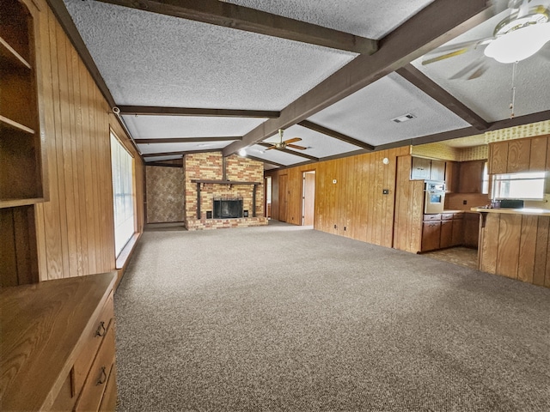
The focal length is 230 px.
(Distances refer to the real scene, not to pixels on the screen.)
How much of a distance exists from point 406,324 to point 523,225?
276cm

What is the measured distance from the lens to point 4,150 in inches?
39.0

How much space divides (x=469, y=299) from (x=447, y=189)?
12.9ft

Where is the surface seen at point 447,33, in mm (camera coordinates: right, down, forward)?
(1274, -1280, 1714)

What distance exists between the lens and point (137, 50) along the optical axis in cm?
202

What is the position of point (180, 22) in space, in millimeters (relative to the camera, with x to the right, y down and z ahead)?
(-724, -1399, 1768)

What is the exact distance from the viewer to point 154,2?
4.70 ft

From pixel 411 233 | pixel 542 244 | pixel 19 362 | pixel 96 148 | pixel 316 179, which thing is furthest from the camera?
pixel 316 179

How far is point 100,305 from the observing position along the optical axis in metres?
0.93

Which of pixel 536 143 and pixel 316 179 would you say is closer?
pixel 536 143

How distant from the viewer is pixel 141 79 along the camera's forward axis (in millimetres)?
2553

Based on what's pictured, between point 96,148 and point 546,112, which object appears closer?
point 96,148

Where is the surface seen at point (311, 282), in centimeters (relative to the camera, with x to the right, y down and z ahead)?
(48, 101, 303)

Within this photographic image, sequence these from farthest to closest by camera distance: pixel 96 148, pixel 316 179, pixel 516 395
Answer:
1. pixel 316 179
2. pixel 96 148
3. pixel 516 395

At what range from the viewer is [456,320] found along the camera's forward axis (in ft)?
7.14

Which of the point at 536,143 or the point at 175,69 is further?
the point at 536,143

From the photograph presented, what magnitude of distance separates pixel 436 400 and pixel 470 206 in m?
5.90

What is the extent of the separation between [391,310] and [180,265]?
298cm

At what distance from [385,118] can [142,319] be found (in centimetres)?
452

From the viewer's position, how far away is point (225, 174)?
26.1 feet

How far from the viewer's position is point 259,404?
131 cm

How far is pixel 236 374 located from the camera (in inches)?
59.6

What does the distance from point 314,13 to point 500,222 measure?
3.99 metres
